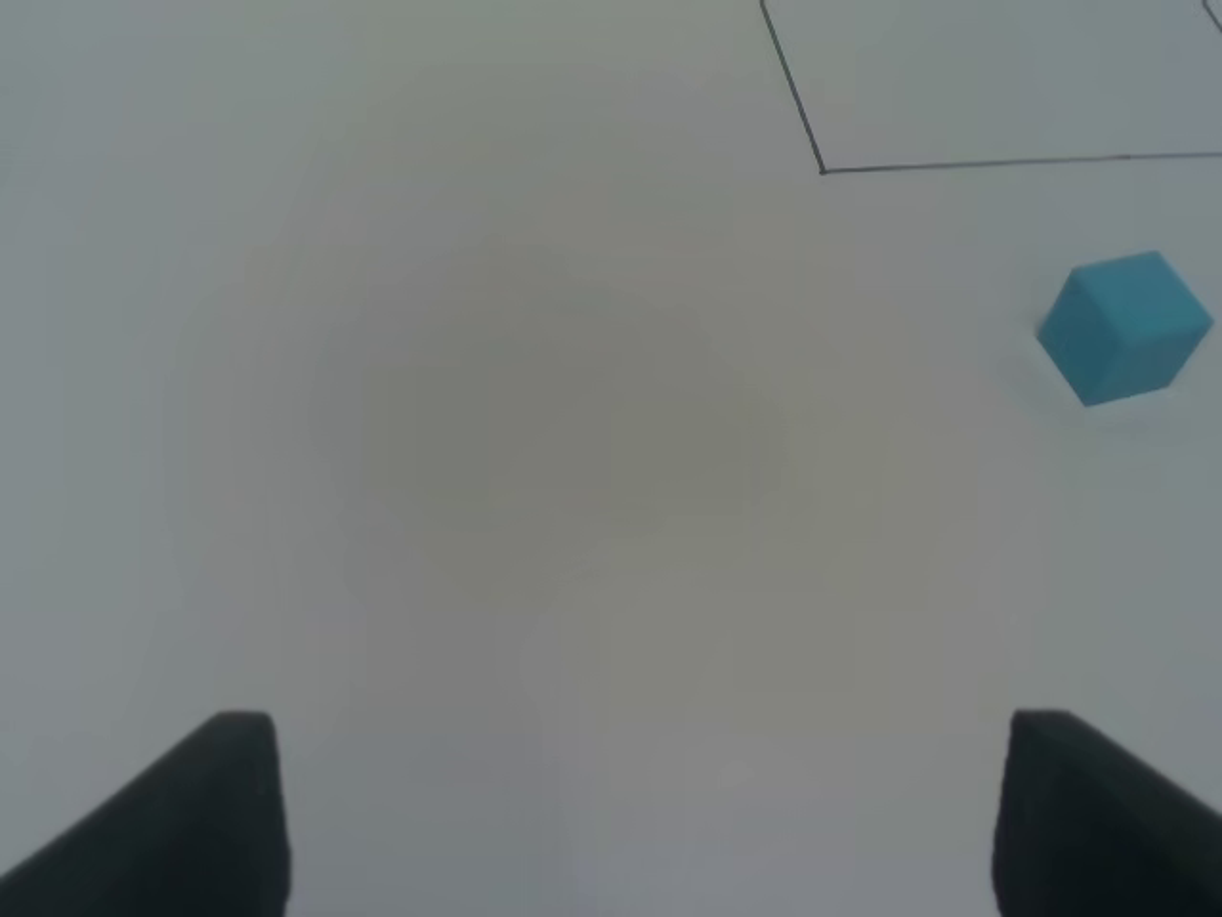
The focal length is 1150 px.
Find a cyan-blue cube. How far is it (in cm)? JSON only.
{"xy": [1127, 323], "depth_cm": 43.7}
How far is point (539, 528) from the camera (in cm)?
40.2
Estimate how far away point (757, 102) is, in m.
0.567
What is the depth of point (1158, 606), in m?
0.401
